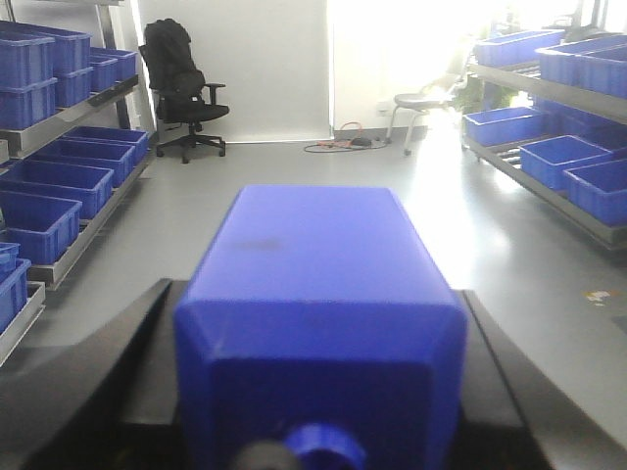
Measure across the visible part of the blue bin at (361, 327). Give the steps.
True size ≈ 4.2 cm
Opposite edges: (174, 327), (465, 327)
Size in pixels = 465 - 174 = 291 px
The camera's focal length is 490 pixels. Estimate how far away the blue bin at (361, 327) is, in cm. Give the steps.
Depth = focal length * true size / size in pixels = 490 * 4.2 / 291 = 7.1 cm
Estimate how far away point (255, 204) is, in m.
0.112
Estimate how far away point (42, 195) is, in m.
2.094
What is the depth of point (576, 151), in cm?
266.0
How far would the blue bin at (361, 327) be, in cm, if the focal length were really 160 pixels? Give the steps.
Depth = focal length * true size / size in pixels = 160 * 4.2 / 291 = 2.3 cm
